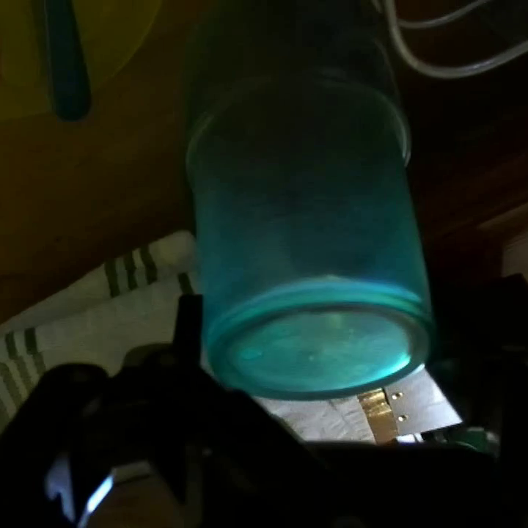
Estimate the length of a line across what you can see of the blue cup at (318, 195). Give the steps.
Physical span ≈ 6.5 cm
Opposite edges: (194, 207), (408, 187)
Apparent span = √((408 − 194)² + (207 − 187)²) = 215 px
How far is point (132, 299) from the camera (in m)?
0.28
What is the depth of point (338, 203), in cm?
14.4
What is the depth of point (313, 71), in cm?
16.1
